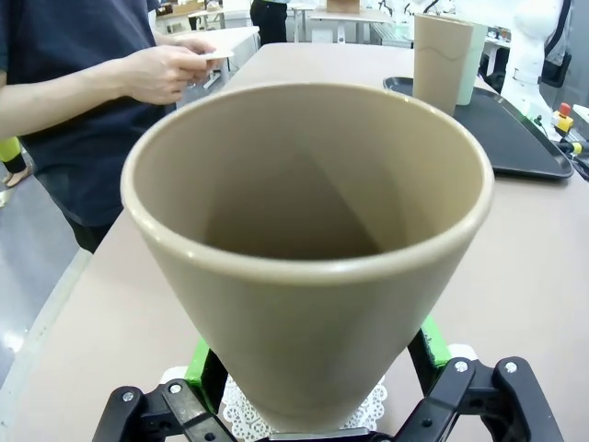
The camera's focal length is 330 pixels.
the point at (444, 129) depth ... 8.0 cm
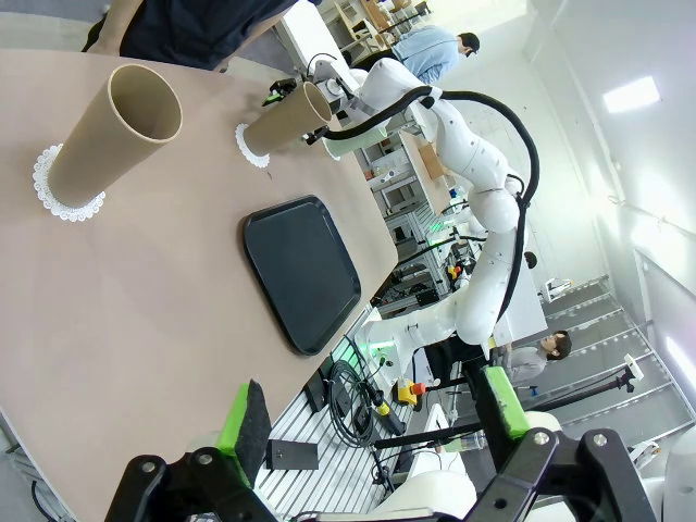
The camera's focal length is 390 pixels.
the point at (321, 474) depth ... 79.5 cm
